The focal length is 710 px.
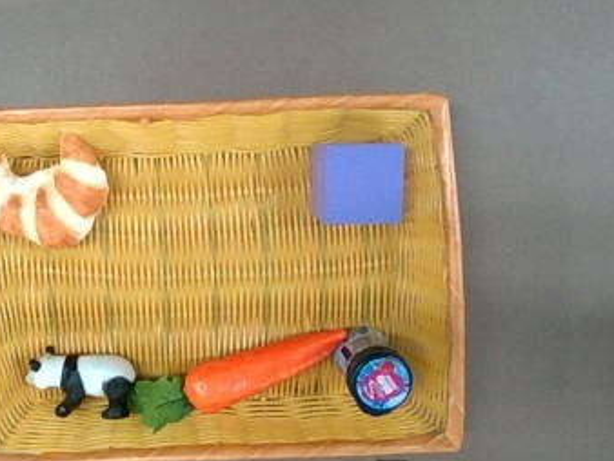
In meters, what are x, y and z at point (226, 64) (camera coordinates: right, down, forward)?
(-0.068, -0.139, 0.588)

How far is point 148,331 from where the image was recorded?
1.954 ft

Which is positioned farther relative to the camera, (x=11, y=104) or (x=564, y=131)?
(x=564, y=131)

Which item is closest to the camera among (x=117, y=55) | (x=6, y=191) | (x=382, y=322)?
(x=6, y=191)

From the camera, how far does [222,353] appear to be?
60.6 cm

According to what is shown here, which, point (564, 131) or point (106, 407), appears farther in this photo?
point (564, 131)

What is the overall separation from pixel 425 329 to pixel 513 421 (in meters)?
0.138

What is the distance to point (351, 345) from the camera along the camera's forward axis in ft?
1.919

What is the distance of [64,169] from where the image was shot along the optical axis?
531mm

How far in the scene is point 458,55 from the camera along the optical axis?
615 mm

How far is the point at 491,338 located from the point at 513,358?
0.028 meters

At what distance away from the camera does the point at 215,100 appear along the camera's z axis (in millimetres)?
589

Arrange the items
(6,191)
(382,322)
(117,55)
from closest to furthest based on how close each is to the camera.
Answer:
(6,191), (117,55), (382,322)

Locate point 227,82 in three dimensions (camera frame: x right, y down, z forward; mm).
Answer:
(-67, -124, 589)

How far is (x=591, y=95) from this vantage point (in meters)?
0.636

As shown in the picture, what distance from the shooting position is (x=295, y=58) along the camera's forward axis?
1.954 feet

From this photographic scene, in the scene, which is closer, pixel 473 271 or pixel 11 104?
pixel 11 104

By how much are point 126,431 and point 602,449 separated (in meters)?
0.428

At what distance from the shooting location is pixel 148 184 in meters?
0.584

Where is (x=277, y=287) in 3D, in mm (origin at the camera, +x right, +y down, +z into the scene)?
(-27, 49, 607)

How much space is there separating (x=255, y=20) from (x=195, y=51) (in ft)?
0.184

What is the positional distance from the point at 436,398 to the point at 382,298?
93 millimetres

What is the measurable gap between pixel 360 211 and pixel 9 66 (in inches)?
12.29
